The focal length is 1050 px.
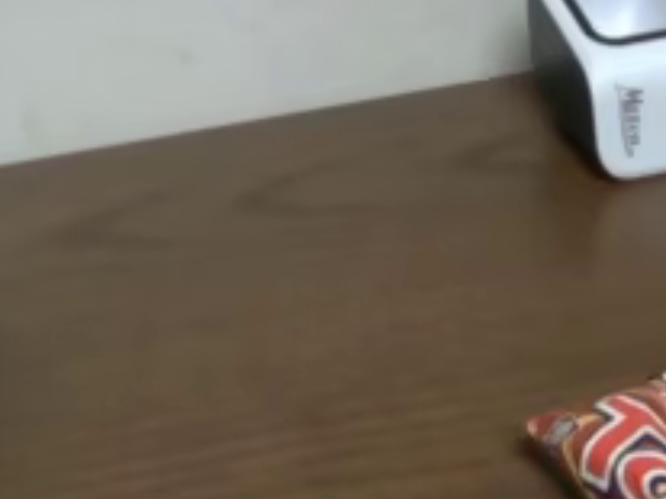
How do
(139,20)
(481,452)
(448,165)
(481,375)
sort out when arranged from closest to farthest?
(481,452) < (481,375) < (448,165) < (139,20)

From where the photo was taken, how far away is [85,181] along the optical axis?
58.3 centimetres

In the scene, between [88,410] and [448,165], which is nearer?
[88,410]

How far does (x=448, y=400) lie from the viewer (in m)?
0.382

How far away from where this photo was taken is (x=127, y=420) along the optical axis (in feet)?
1.321

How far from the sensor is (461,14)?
0.611 meters

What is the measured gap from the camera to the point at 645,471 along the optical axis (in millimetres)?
297

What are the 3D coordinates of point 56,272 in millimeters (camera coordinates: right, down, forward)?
(-124, 10, 505)

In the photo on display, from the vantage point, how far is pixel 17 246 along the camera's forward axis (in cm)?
53.2

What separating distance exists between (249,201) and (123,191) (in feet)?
0.232

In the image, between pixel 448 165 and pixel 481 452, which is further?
pixel 448 165

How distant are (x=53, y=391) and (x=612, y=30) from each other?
29.8 cm

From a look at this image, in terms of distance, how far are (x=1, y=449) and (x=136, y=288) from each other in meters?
0.104

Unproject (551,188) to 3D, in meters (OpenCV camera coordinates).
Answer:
(0.109, -0.030, 0.508)

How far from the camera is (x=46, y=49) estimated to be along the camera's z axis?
23.14 inches

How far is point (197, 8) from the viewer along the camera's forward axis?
0.588m

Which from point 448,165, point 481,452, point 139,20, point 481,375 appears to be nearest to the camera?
point 481,452

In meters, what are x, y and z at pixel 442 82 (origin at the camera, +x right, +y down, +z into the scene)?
(0.067, -0.101, 0.630)

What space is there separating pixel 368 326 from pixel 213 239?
111 mm

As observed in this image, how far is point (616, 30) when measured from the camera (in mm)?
493

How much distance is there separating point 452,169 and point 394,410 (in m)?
0.189

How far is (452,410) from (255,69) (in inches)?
11.58
